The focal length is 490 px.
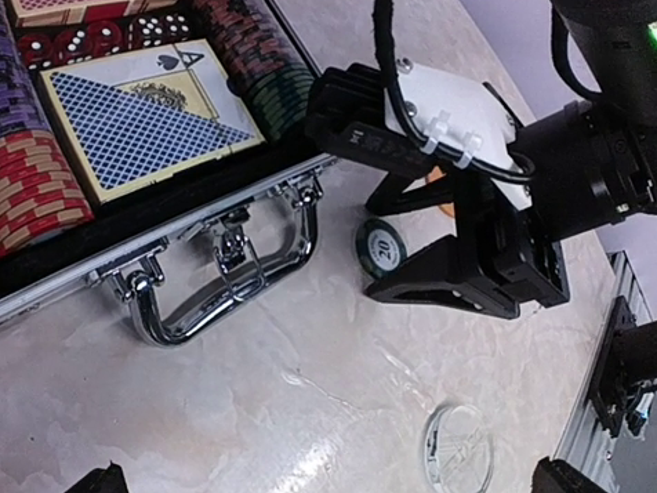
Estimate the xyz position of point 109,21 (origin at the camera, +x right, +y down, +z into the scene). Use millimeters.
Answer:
(-104, -108, 201)

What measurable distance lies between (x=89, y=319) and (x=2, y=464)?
66mm

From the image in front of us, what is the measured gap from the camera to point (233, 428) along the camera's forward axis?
19.5 centimetres

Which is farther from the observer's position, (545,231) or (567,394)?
(567,394)

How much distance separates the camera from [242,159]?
0.22m

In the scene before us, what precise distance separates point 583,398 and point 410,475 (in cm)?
25.1

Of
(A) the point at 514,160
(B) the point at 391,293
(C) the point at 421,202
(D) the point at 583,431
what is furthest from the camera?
(D) the point at 583,431

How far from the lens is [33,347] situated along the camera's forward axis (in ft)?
0.51

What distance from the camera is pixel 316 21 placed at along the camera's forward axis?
0.34 m

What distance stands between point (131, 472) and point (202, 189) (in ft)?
0.38

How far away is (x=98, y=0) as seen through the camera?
19.4 centimetres

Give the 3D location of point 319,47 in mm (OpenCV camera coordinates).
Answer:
(-6, -141, 327)

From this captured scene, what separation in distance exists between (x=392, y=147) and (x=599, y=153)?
8.7 cm

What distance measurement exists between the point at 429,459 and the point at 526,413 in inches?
4.69

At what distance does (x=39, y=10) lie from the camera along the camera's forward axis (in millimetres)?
172

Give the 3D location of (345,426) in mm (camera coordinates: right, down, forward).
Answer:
(9, 89, 231)

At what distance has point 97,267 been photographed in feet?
0.50

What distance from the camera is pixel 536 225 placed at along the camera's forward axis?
20.3cm

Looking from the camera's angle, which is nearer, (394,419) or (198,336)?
(198,336)

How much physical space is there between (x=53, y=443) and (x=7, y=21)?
164 millimetres

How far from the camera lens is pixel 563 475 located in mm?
81

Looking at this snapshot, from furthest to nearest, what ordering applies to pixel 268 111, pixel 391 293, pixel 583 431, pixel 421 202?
pixel 583 431, pixel 421 202, pixel 391 293, pixel 268 111

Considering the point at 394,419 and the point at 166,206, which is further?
the point at 394,419
